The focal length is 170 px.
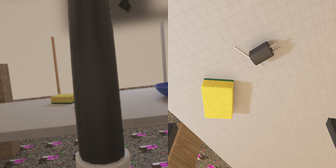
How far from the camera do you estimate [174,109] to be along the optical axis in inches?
19.34

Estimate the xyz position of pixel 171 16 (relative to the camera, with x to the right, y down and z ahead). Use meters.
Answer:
(-0.150, -0.128, 0.328)

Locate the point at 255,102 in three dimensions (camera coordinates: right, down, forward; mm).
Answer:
(11, 52, 476)

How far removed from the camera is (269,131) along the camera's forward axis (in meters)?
0.559

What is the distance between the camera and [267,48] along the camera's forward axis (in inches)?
13.33

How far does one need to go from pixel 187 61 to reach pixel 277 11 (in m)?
0.223

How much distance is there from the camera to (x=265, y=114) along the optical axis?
508 millimetres

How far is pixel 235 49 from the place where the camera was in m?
0.373

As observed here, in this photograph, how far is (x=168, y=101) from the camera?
46.9 cm

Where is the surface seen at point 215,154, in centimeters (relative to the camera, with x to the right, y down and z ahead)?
(-39.5, 76.3, 186.7)

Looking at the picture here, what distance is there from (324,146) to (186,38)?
57.8cm

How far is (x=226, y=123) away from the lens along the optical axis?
20.94 inches

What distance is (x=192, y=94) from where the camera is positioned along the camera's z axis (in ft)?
1.489

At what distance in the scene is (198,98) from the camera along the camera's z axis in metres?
0.464
